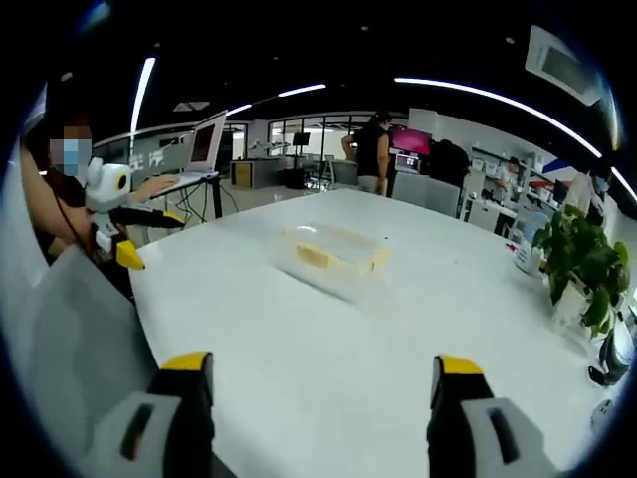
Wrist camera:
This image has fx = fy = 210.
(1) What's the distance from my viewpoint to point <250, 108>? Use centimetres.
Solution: 462.1 cm
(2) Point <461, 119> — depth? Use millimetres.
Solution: 3027 mm
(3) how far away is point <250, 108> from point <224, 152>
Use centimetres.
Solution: 151.6 cm
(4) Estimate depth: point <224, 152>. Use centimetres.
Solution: 485.1 cm
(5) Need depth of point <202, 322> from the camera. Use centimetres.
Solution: 26.4 cm
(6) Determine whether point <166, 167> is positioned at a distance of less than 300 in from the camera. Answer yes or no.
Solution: yes
